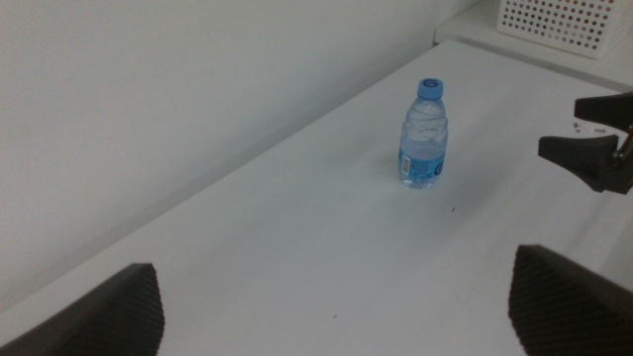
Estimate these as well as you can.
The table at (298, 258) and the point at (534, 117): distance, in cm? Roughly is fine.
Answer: 48 centimeters
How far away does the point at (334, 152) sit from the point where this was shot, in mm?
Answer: 717 millimeters
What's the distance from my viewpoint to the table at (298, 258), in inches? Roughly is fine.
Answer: 22 inches
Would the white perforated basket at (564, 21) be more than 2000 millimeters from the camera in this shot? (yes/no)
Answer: no
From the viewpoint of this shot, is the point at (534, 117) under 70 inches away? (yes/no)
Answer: yes
